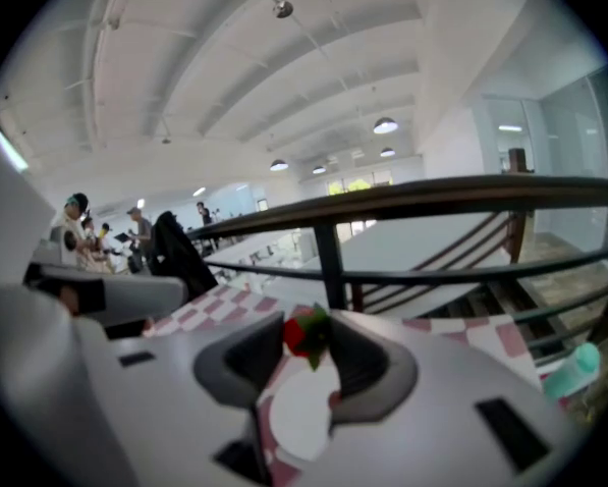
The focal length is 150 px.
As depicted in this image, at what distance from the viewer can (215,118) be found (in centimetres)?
295.1

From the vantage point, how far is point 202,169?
379.0 cm

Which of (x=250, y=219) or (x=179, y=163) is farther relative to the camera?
(x=179, y=163)

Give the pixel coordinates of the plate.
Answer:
[296, 411]

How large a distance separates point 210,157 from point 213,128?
86.6 cm

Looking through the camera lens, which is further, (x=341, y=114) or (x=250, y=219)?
(x=341, y=114)

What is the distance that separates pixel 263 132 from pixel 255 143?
0.800m

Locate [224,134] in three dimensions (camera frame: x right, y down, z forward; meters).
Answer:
(-2.586, -3.493, 3.983)

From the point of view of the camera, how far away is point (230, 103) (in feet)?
8.487

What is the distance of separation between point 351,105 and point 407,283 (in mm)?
5305

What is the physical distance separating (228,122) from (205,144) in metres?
0.987

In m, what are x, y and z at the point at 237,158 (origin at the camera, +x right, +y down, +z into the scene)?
(-2.273, -2.896, 4.574)

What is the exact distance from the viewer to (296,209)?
0.407 m

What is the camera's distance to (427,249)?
4.732 feet

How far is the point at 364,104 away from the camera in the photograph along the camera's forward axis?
3374 mm

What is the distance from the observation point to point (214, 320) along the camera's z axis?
42.3 cm

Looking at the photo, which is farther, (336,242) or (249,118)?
(249,118)

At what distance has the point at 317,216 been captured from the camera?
380 millimetres
